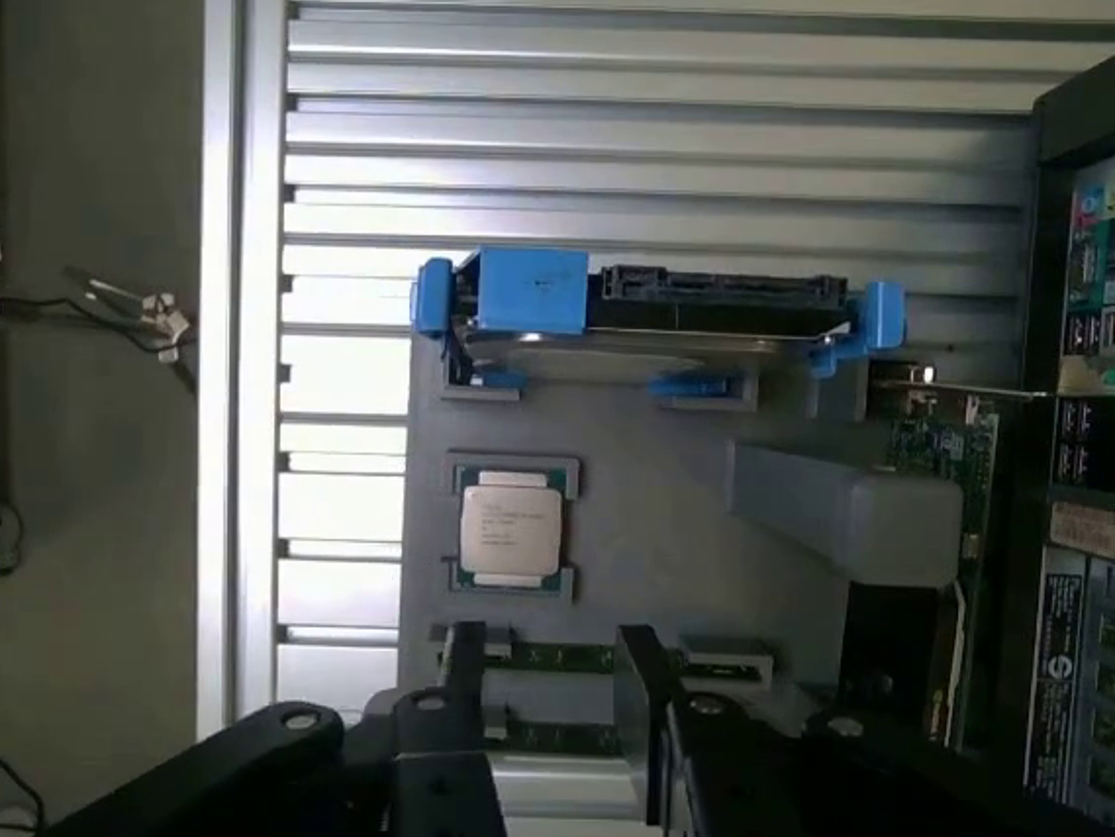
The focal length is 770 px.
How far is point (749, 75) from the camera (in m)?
0.336
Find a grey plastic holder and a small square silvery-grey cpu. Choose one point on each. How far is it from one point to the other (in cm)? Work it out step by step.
Grey plastic holder: pixel (665, 522), depth ≈ 34.0 cm
Small square silvery-grey cpu: pixel (508, 526), depth ≈ 32.7 cm
Offset across the image ≈ 6.9 cm
Depth offset = 34.0 - 32.7 = 1.3 cm
Total distance = sqrt(offset across the image^2 + depth offset^2) = sqrt(6.9^2 + 1.3^2) = 7.0 cm
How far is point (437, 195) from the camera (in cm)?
34.2
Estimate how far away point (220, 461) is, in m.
0.347
